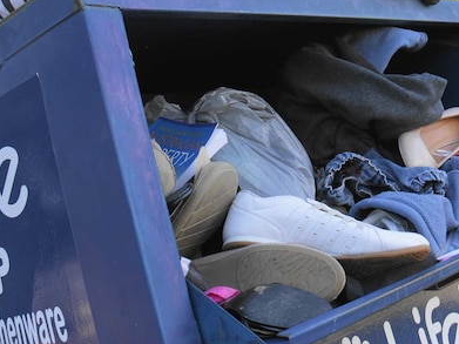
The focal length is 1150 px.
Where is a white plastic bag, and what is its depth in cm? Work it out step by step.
Position in the image: (257, 143)
Endpoints: (209, 92), (309, 197)
Size in pixels = sqrt((309 - 209)^2 + (197 - 92)^2) = 145 px
True size: about 24.8 cm
Depth = focal length * true size / size in pixels = 1150 * 24.8 / 145 = 196.7 cm
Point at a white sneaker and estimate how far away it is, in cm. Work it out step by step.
Position in the image: (318, 231)
Endpoints: (229, 213), (426, 255)
Size in pixels = sqrt((426 - 229)^2 + (255 - 213)^2) = 201 px
True size: about 28.9 cm
Depth = focal length * true size / size in pixels = 1150 * 28.9 / 201 = 165.3 cm
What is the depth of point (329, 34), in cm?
221.9
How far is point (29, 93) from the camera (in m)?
1.61
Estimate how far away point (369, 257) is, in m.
1.65
